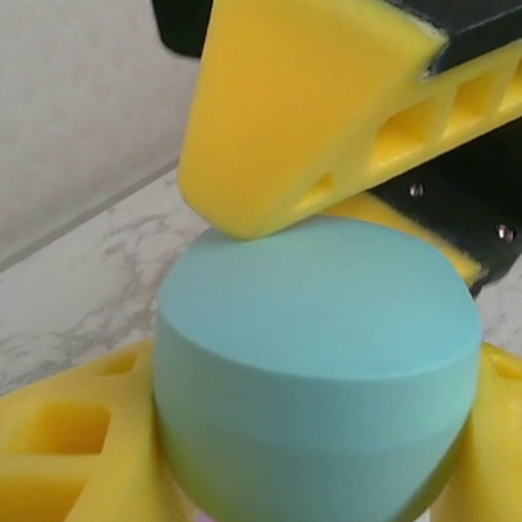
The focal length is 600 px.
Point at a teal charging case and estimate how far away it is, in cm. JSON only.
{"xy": [318, 379], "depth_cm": 5.6}
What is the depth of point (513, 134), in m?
0.138
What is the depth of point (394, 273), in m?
0.076
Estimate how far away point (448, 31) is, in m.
0.068
